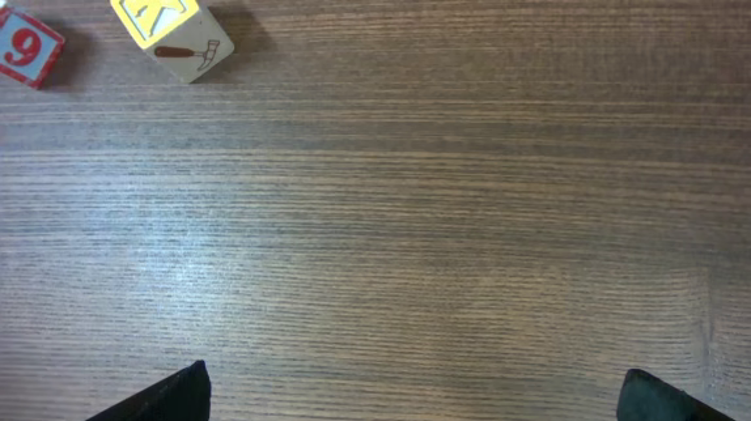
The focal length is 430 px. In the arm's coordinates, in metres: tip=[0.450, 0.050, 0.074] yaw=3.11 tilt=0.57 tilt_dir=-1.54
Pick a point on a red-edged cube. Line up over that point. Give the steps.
Red-edged cube: pixel (30, 41)
Spot straight below the gripper: (423, 345)
Offset right in the image ≈ -0.181 m
Offset up in the image ≈ 0.135 m
Image right, in the arm's axes = (cos(yaw), sin(yaw)) = (cos(3.11), sin(3.11)) = (-1.000, 0.032)
Image up, in the arm's axes = (-sin(yaw), cos(yaw)) = (-0.032, -1.000)
Move = offset right × image right + offset up × image up = -0.181 × (-1.000, 0.032) + 0.135 × (-0.032, -1.000) = (0.177, -0.141) m
New position = tip + move = (0.450, 0.050) + (0.177, -0.141) = (0.627, -0.091) m
Distance to move = √(0.177² + (-0.141)²) = 0.226 m
Lined up already (within 0.02 m)? 0.226 ≥ 0.02, so no
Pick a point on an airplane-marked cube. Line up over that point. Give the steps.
Airplane-marked cube: pixel (175, 30)
Spot straight below the gripper: (423, 345)
Offset right in the image ≈ -0.102 m
Offset up in the image ≈ 0.128 m
Image right, in the arm's axes = (cos(yaw), sin(yaw)) = (cos(3.11), sin(3.11)) = (-1.000, 0.032)
Image up, in the arm's axes = (-sin(yaw), cos(yaw)) = (-0.032, -1.000)
Move = offset right × image right + offset up × image up = -0.102 × (-1.000, 0.032) + 0.128 × (-0.032, -1.000) = (0.098, -0.131) m
New position = tip + move = (0.450, 0.050) + (0.098, -0.131) = (0.548, -0.081) m
Distance to move = √(0.098² + (-0.131)²) = 0.164 m
Lined up already (within 0.02 m)? 0.164 ≥ 0.02, so no
